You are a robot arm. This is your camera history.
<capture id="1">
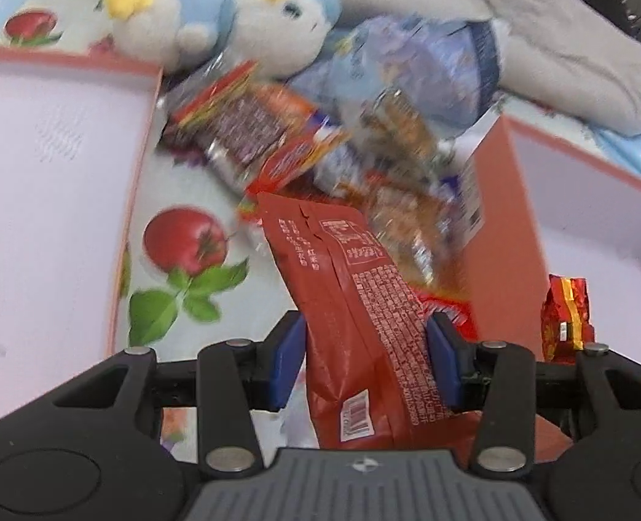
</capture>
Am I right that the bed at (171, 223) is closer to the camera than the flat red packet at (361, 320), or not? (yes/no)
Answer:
No.
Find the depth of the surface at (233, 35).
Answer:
About 403 mm.
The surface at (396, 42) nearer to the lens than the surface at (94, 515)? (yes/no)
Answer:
No.
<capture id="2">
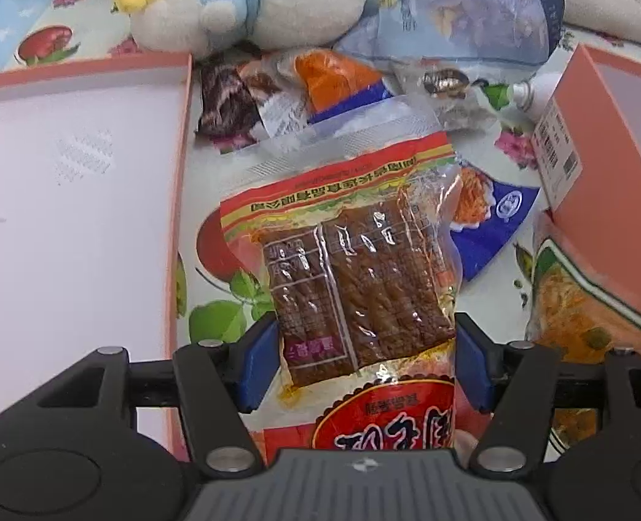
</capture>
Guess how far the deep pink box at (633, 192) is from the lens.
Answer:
About 235 mm.
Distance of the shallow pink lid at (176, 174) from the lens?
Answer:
About 298 mm.
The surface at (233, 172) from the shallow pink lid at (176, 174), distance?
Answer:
About 53 mm.
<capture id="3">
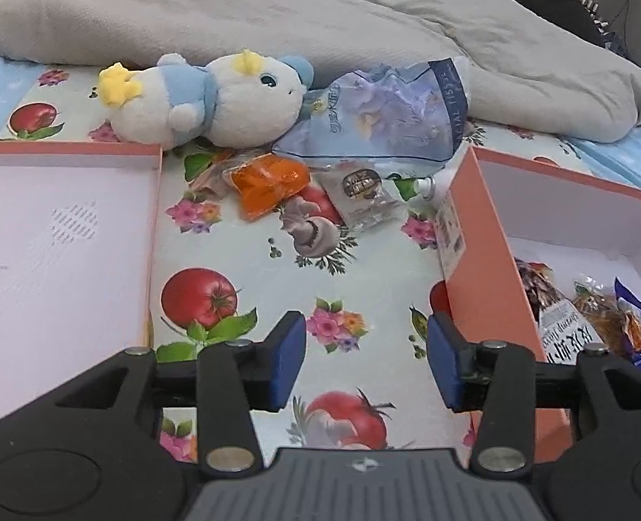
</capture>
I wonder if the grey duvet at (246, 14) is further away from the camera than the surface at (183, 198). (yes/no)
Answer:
Yes.
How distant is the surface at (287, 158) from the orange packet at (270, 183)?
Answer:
About 61 mm.
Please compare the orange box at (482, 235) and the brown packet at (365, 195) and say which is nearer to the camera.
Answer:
The orange box.
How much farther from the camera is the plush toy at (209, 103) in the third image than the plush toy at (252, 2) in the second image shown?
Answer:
118 mm.
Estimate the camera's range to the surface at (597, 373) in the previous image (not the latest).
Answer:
About 86 mm.
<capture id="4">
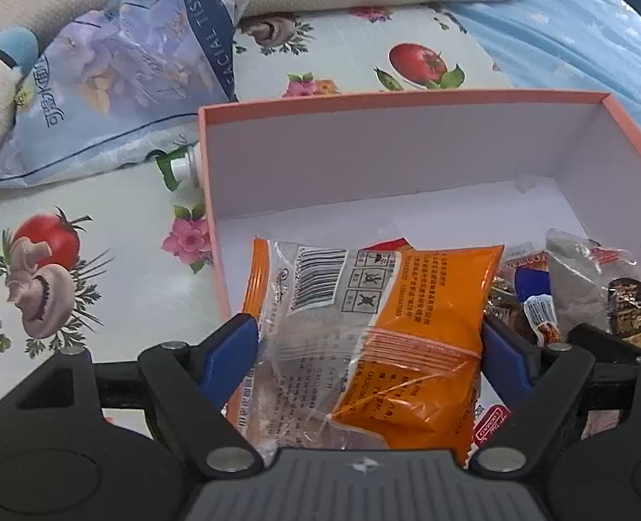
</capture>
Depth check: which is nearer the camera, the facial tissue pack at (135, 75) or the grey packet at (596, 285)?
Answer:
The grey packet.
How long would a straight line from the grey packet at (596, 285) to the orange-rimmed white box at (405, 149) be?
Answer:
About 180 mm.
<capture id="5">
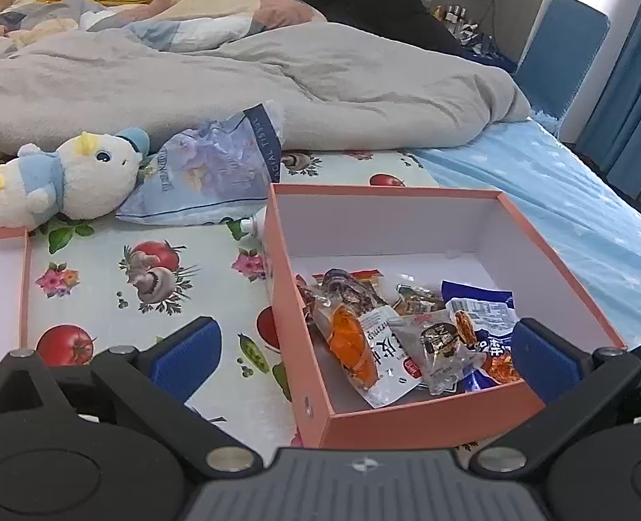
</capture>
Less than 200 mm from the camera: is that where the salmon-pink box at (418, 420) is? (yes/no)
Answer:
No.
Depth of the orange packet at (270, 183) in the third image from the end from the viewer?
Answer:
About 468 mm.
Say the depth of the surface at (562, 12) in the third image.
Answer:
About 994 mm.
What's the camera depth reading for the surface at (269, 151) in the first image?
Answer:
About 385 mm.
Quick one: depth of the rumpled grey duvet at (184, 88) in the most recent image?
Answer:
About 763 mm.
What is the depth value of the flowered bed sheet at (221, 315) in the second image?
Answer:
About 278 mm.
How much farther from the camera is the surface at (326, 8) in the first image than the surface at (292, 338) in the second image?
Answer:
335 mm.
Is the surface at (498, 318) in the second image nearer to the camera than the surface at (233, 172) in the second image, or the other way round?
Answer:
The surface at (498, 318) in the second image.
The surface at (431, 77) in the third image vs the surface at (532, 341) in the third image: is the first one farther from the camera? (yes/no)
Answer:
Yes.
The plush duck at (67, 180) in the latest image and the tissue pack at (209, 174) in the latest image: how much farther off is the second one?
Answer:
About 103 mm.
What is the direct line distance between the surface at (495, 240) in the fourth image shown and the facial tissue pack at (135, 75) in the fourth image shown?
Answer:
About 325 mm.
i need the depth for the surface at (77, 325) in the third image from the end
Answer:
About 345 mm.
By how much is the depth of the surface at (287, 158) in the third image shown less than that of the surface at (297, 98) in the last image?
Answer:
354 mm.
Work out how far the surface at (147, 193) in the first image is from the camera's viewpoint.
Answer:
About 360 mm.
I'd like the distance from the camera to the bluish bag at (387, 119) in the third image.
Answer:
About 543 mm.
